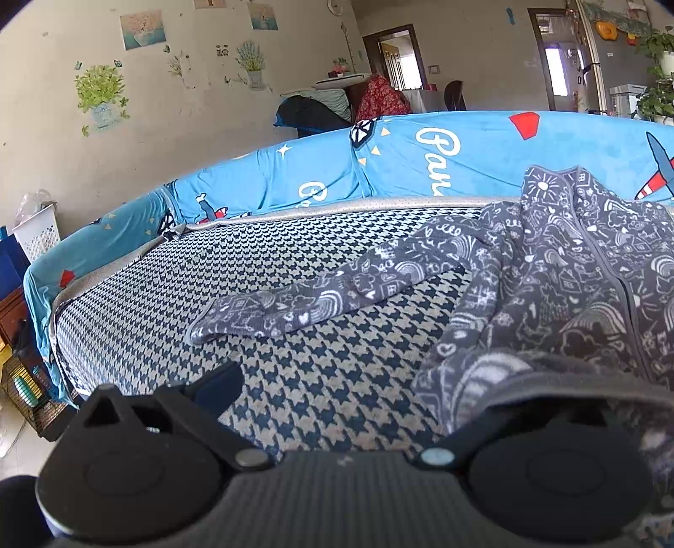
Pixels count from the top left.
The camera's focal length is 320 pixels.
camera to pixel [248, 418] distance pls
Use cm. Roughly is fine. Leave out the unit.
23
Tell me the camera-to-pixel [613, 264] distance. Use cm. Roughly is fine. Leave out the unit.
25
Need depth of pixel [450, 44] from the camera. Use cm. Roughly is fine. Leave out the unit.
308
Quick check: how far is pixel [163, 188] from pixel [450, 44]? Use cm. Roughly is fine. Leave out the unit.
421
